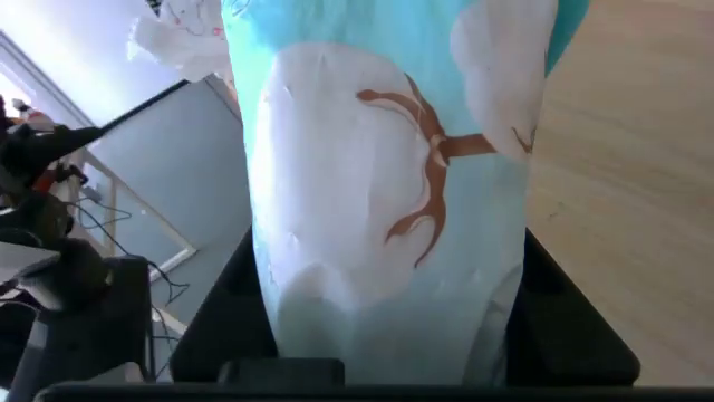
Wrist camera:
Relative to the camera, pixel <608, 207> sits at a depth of 0.18 metres.
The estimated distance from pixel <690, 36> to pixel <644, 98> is 0.06 metres.
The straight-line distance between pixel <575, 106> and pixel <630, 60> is 0.05 metres.
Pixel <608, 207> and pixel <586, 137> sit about 0.05 metres from each other.
